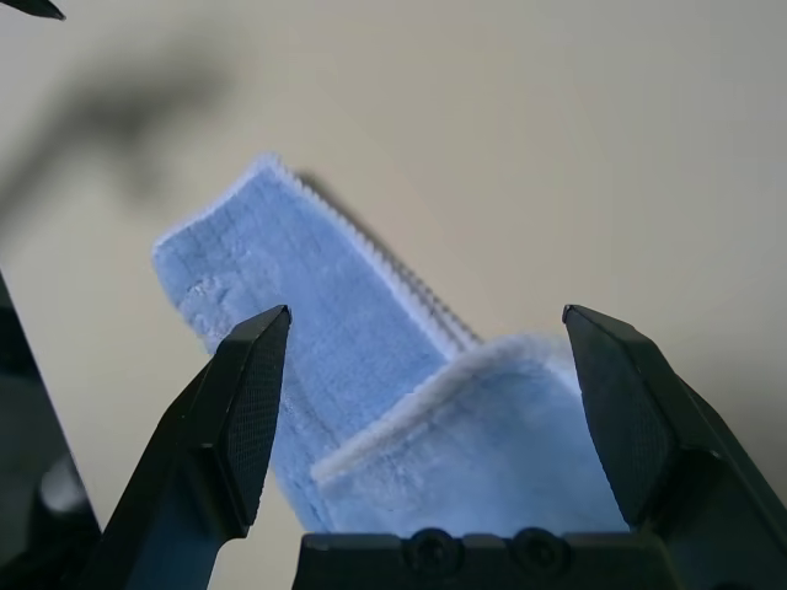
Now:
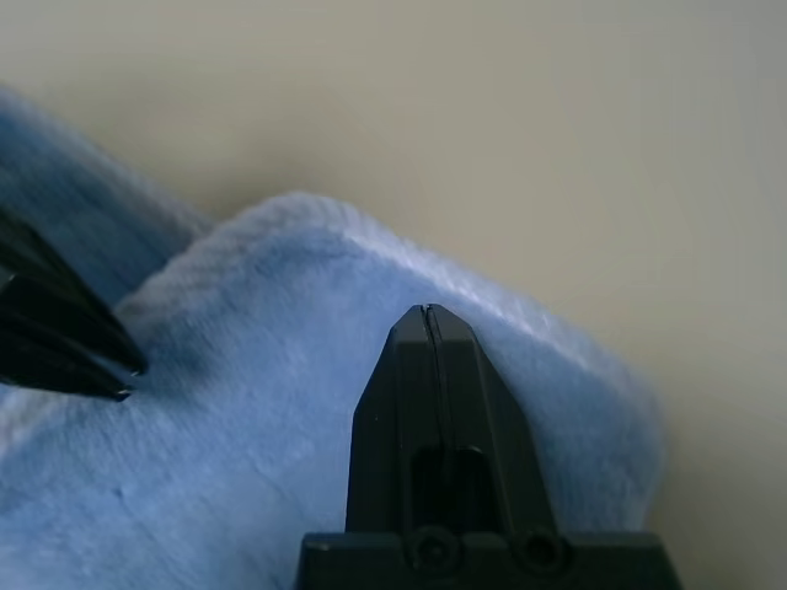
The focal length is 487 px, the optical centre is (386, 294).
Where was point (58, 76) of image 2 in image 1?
[340, 186]
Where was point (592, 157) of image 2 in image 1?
[765, 308]
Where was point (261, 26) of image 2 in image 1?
[485, 152]
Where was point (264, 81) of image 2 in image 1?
[482, 203]
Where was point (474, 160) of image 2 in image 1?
[646, 294]
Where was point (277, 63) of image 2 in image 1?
[493, 187]
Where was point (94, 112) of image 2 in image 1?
[361, 218]
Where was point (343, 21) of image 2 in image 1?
[553, 151]
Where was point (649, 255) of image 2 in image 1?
out of view
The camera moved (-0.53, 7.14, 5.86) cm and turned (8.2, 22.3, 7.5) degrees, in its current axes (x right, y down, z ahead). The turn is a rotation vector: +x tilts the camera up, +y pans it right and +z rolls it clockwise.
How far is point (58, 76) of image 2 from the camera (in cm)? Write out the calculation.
In image 1: (340, 186)
Lens distortion: small
Without the rotation = (340, 186) rotated by (-8.2, -22.3, -7.5) degrees = (123, 270)
Parallax in y = 270 - 76 = 194 px
Pixels from centre = 270 - 294 = -24 px
Depth = (focal length * move down - pixels from centre * move ahead) / parallax = (487 * 7.14 - (-24) * 5.86) / 194 = (3477.18 - (-140.64)) / 194 = 3617.82 / 194 = 18.6 cm
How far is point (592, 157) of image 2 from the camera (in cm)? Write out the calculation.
In image 1: (765, 308)
Lens distortion: small
Without the rotation = (765, 308) rotated by (-8.2, -22.3, -7.5) degrees = (527, 340)
Parallax in y = 340 - 157 = 183 px
Pixels from centre = 340 - 294 = 46 px
Depth = (focal length * move down - pixels from centre * move ahead) / parallax = (487 * 7.14 - 46 * 5.86) / 183 = (3477.18 - 269.56) / 183 = 3207.62 / 183 = 17.5 cm
